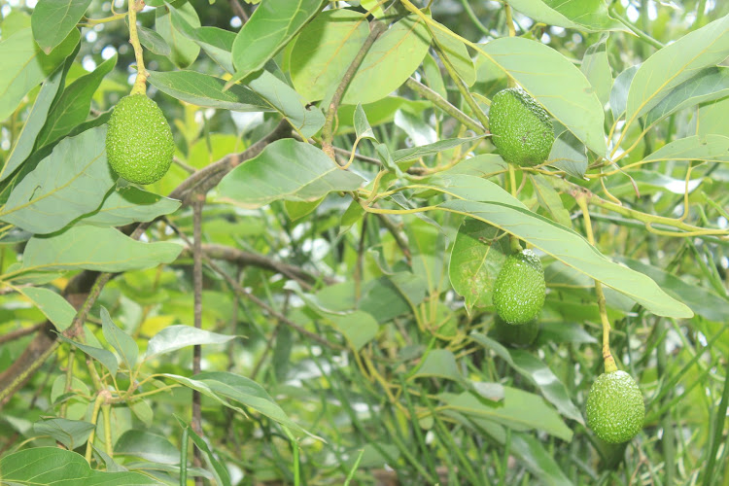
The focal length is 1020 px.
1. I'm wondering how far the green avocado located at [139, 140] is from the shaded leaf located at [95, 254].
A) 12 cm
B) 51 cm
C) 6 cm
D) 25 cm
D) 25 cm
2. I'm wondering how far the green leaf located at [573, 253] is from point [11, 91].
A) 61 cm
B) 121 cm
A) 61 cm
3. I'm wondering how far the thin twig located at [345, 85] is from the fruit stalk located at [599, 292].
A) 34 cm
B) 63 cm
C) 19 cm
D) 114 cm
A) 34 cm
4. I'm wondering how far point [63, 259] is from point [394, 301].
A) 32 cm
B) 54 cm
B) 54 cm
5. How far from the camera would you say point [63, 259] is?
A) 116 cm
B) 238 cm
A) 116 cm
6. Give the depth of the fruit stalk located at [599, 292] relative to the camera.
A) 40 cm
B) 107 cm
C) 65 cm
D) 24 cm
B) 107 cm
